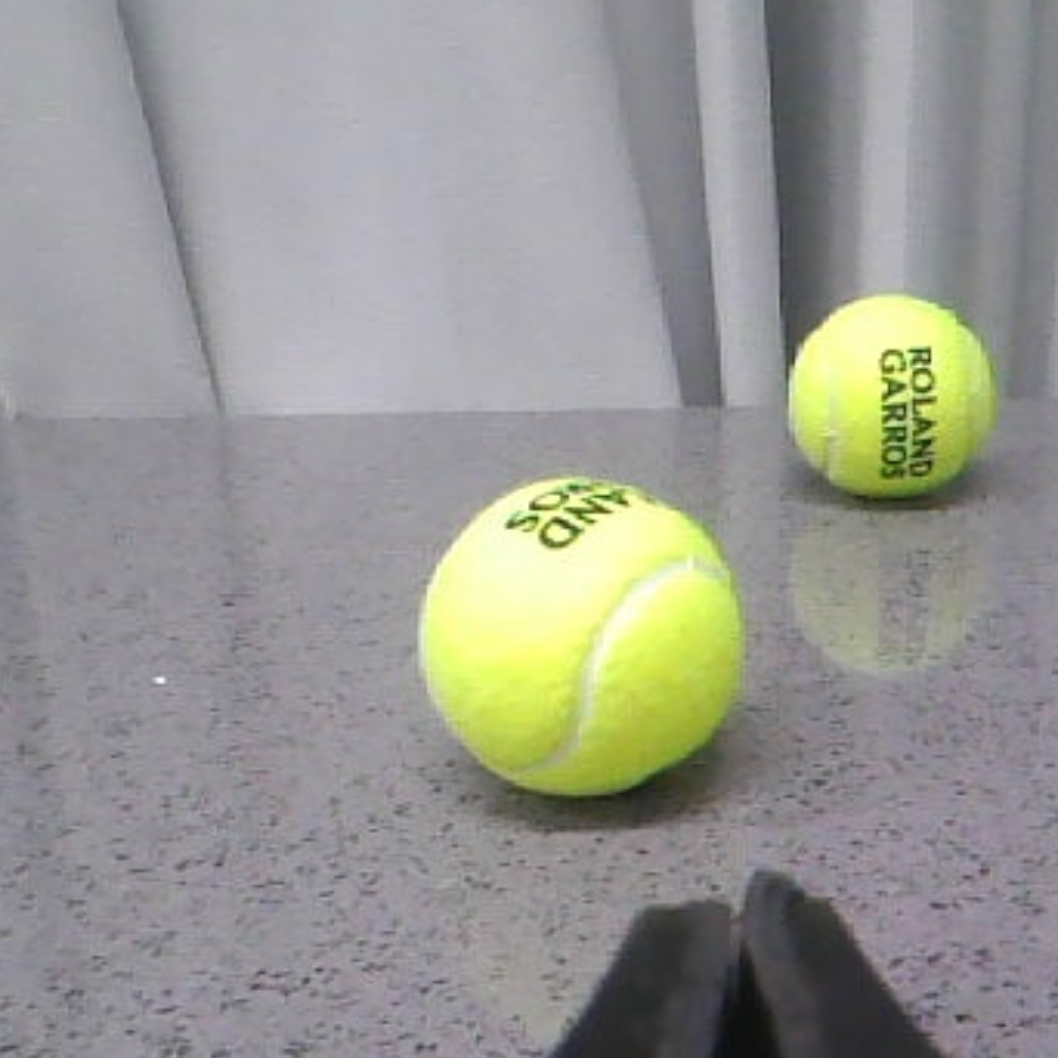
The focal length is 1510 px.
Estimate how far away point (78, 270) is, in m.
0.626
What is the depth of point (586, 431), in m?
0.621
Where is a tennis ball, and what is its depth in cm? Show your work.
Position in the image: (583, 623)
Endpoints: (419, 635), (740, 635)
Apparent size = 740 - 419 = 321 px
Real size ≈ 6.7 cm
Depth = focal length * real size / apparent size = 1510 * 6.7 / 321 = 31.5 cm
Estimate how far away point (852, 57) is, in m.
0.604
